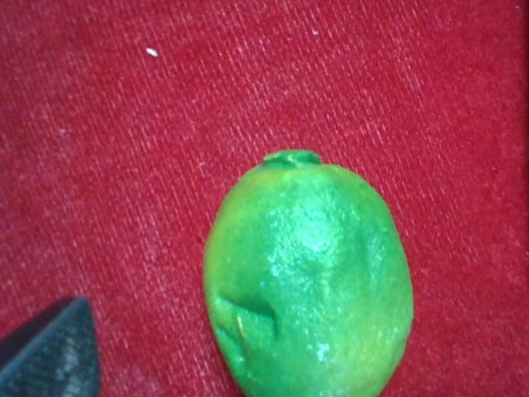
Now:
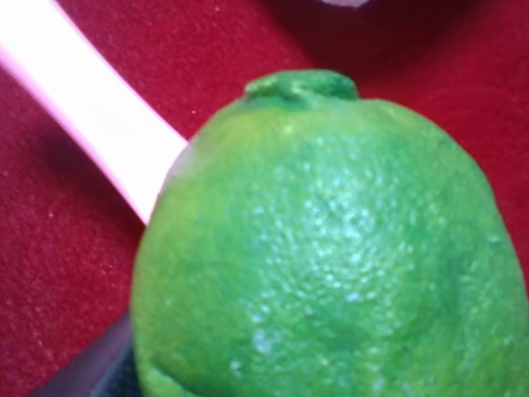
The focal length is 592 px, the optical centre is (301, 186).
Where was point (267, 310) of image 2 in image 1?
moved
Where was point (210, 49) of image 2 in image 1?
out of view
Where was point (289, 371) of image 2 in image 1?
moved
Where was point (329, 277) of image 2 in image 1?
moved
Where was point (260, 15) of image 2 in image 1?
out of view
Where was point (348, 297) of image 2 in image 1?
moved
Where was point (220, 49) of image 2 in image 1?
out of view
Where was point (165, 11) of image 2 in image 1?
out of view
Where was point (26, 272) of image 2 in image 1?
out of view
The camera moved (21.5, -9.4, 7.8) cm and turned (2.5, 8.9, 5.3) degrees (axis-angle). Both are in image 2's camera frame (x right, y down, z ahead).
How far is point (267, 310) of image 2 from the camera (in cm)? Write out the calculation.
In image 1: it moved, so can't triangulate
Depth ≈ 7.7 cm
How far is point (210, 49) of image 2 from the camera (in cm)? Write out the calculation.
In image 1: out of view, so can't triangulate
Depth ≈ 20.5 cm
